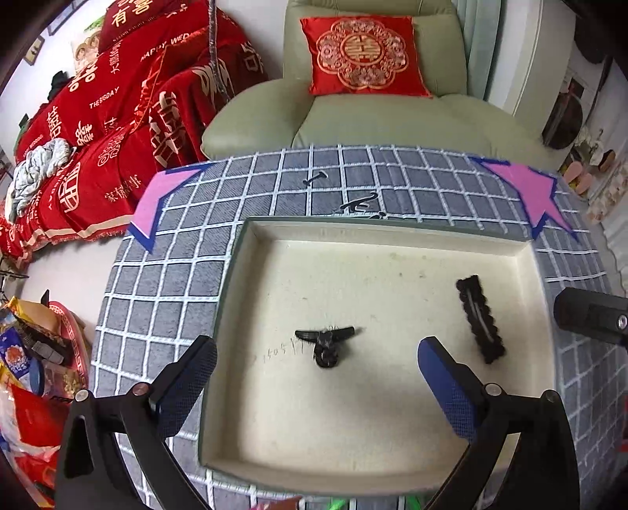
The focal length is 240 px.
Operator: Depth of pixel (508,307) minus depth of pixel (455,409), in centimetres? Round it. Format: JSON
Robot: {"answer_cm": 11}
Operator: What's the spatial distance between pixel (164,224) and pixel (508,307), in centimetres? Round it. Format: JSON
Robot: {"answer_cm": 40}
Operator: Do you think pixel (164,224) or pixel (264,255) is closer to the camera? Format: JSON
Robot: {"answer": "pixel (264,255)"}
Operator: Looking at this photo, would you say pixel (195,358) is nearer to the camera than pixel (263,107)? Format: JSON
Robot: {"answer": true}
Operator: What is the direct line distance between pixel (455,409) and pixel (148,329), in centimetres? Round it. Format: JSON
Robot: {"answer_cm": 25}
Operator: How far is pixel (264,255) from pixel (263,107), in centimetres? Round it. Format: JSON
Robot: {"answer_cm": 50}
